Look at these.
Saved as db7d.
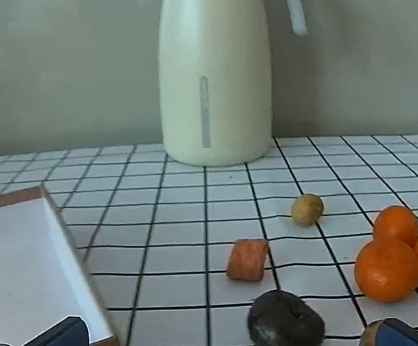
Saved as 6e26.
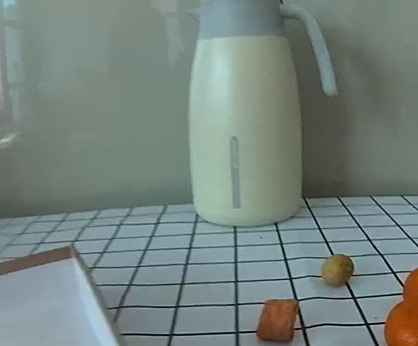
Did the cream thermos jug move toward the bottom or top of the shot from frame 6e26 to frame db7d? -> top
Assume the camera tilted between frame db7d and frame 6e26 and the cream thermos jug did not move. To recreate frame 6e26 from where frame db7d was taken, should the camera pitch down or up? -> up
